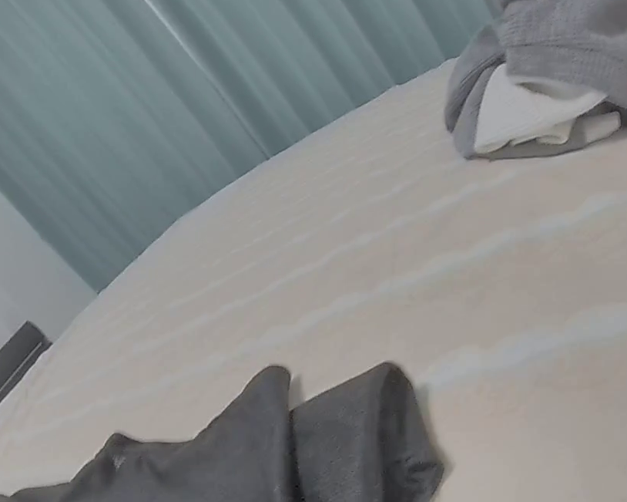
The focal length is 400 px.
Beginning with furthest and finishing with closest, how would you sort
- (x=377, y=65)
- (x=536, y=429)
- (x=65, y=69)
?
(x=65, y=69), (x=377, y=65), (x=536, y=429)

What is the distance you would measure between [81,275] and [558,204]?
9.066 feet

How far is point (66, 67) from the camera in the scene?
64.71 inches

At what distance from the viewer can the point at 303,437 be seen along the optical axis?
13.3 centimetres

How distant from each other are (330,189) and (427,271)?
11.81 inches

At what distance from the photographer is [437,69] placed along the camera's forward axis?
3.282 feet

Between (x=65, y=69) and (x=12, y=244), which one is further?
(x=12, y=244)

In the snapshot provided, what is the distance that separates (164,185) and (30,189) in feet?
3.219

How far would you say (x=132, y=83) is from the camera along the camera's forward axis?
1629 millimetres

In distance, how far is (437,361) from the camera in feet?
0.497

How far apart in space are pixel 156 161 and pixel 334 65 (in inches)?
35.30

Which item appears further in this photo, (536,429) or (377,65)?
(377,65)

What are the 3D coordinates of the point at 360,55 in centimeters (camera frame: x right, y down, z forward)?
(16.3, -67.9, 138.9)

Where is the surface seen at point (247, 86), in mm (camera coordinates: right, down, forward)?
(-240, -631, 1534)

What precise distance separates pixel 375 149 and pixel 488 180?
0.291 meters

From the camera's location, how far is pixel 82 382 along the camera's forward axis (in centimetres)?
48.2

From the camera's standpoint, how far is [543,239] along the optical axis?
18.2cm

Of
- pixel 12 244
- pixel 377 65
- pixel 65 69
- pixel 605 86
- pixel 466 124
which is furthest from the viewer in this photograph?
pixel 12 244

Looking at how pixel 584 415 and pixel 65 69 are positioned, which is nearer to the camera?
pixel 584 415

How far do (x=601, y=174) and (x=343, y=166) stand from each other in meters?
0.386

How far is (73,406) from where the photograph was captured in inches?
16.52

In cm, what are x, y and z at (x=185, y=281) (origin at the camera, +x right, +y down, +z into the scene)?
(-18.4, 3.8, 56.3)

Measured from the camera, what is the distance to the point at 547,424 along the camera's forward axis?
0.333 feet
